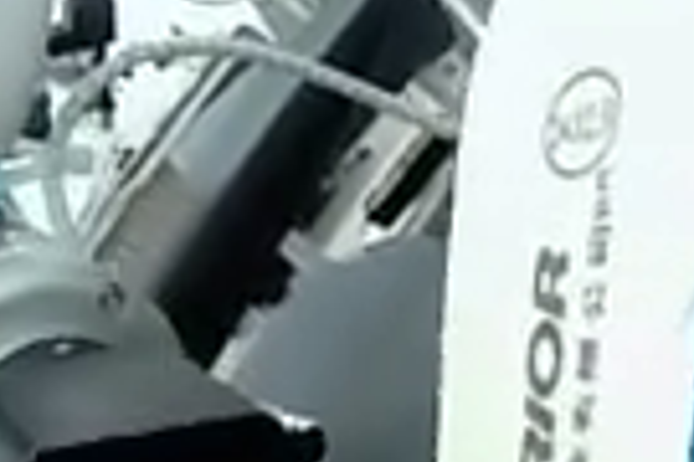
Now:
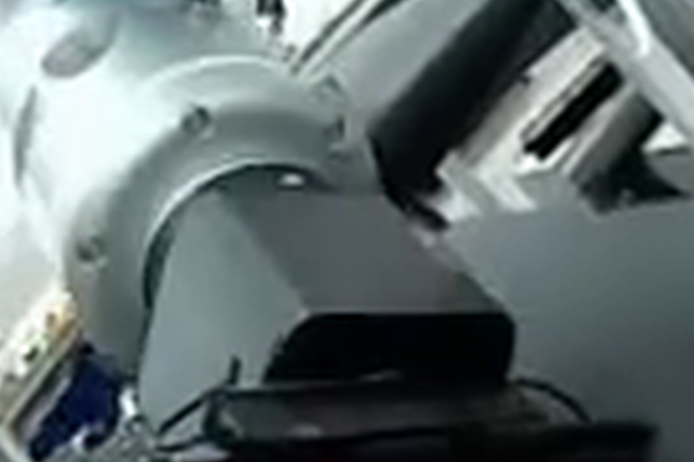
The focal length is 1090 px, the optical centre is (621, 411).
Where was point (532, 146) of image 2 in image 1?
[375, 215]
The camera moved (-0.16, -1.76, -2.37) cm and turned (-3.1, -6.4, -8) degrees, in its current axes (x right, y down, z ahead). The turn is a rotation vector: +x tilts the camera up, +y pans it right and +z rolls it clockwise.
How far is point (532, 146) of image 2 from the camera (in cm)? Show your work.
Same point in image 1: (375, 215)
Lens distortion: too large to triangulate
Depth ≈ 226.1 cm
